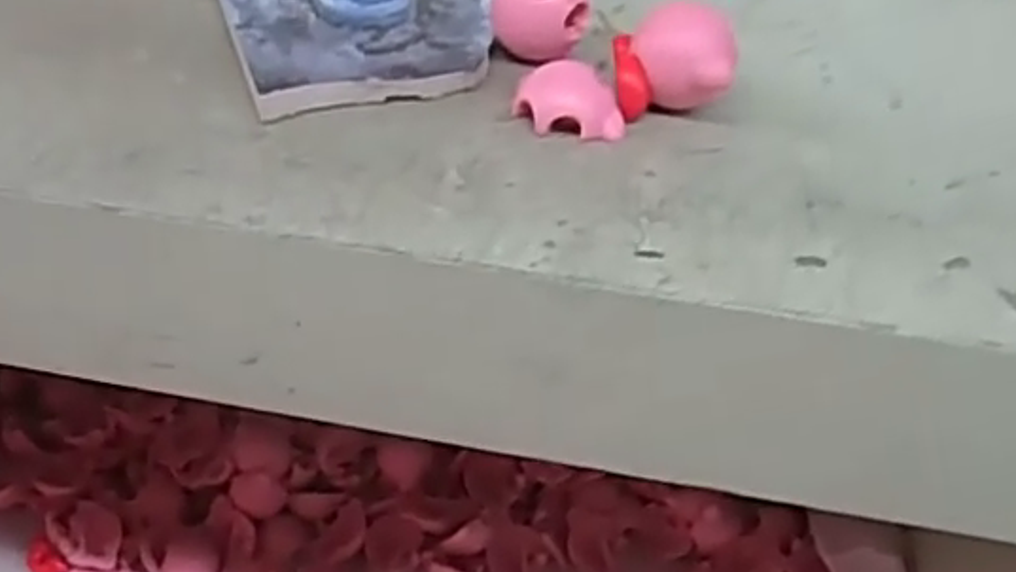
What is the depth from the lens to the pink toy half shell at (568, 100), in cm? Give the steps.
Edges: (512, 112), (621, 112)
Real size parallel to the image plane ~ 3.1 cm
Apparent size = 621 - 512 = 109 px
Focal length ~ 1110 px
Depth = focal length * real size / apparent size = 1110 * 3.1 / 109 = 31.6 cm
